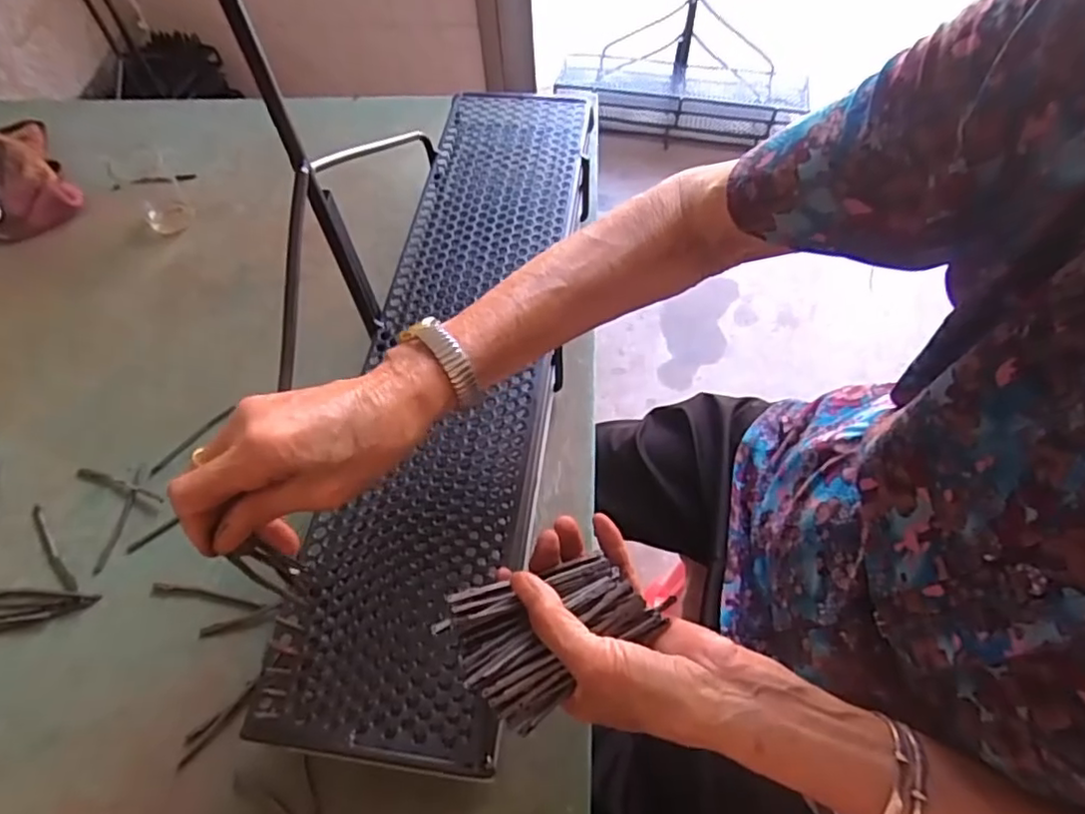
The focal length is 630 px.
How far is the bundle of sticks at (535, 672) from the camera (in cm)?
34.8
